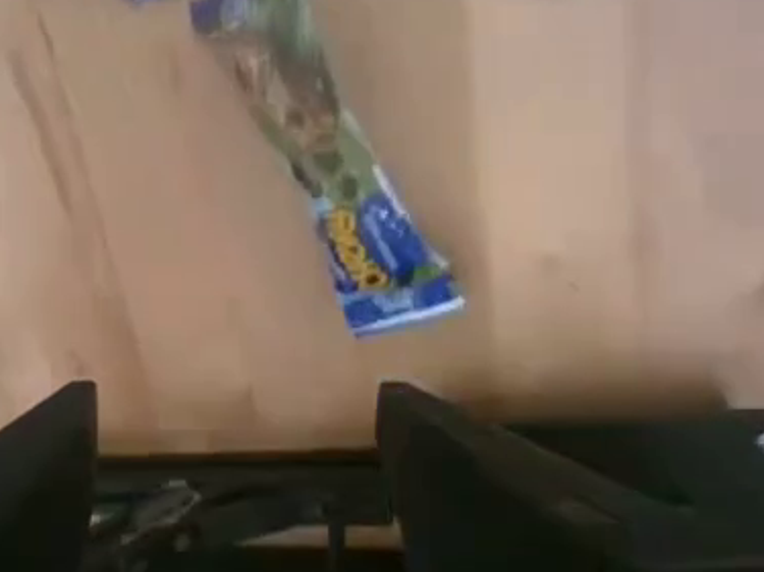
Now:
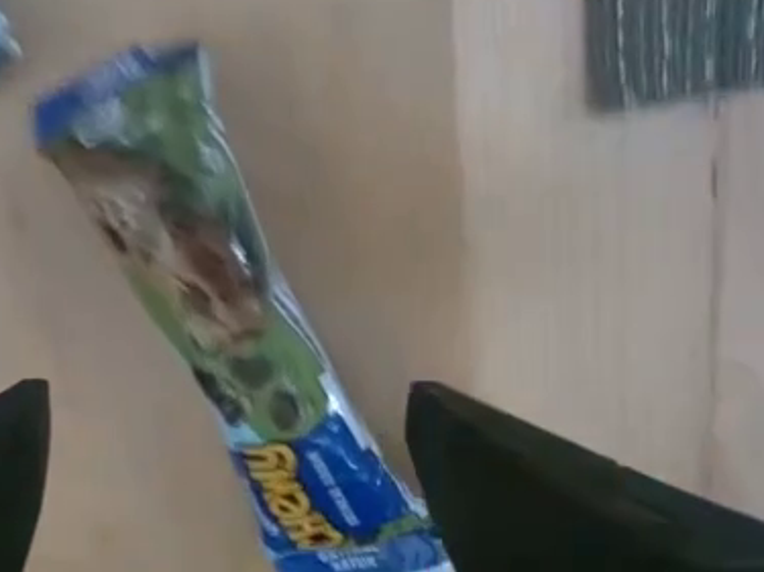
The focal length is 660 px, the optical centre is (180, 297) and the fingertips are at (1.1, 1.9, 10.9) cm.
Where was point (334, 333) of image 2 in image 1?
[385, 146]
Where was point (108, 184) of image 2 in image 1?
[240, 46]
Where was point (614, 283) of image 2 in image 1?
[566, 100]
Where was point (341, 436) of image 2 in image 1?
[385, 207]
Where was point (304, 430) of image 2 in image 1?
[361, 200]
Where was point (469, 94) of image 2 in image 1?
out of view
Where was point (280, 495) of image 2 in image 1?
[346, 248]
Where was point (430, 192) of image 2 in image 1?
[447, 44]
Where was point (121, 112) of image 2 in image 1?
[248, 3]
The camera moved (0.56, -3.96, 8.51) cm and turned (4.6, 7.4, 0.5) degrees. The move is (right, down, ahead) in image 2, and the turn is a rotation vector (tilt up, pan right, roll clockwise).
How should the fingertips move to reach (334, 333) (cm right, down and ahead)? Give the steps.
Match in image 1: (385, 146)
Lens distortion: small
Corrected for the turn = (385, 146) rotated by (-4.6, -7.4, -0.5) degrees = (291, 203)
Shift in y = 203 - 333 = -130 px
Pixels from centre = 203 - 297 = -94 px
Depth = (focal length × move down - pixels from centre × move ahead) / shift = (660 × (-3.96) - (-94) × 8.51) / (-130) = (-2613.6 - (-799.94)) / (-130) = -1813.66 / (-130) = 14.0 cm
Right of the camera = (x - centre x) × depth / focal length = (334 - 180) × 14.0 / 660 = 3.3 cm
Down from the camera = (y - centre y) × depth / focal length = (333 - 297) × 14.0 / 660 = 0.8 cm
From the fingertips = (right, down, depth) - fingertips = (3.3, 0.8, 14.0) - (1.1, 1.9, 10.9) = (2.2, -1.1, 3.1) cm
Between the fingers? no
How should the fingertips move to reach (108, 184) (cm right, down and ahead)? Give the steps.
Match in image 1: (240, 46)
Lens distortion: small
Corrected for the turn = (240, 46) rotated by (-4.6, -7.4, -0.5) degrees = (152, 106)
Shift in y = 106 - 184 = -78 px
Pixels from centre = 106 - 297 = -191 px
Depth = (focal length × move down - pixels from centre × move ahead) / shift = (660 × (-3.96) - (-191) × 8.51) / (-78) = (-2613.6 - (-1625.41)) / (-78) = -988.19 / (-78) = 12.7 cm
Right of the camera = (x - centre x) × depth / focal length = (108 - 180) × 12.7 / 660 = -1.4 cm
Down from the camera = (y - centre y) × depth / focal length = (184 - 297) × 12.7 / 660 = -2.2 cm
From the fingertips = (right, down, depth) - fingertips = (-1.4, -2.2, 12.7) - (1.1, 1.9, 10.9) = (-2.5, -4.1, 1.8) cm
Between the fingers? no
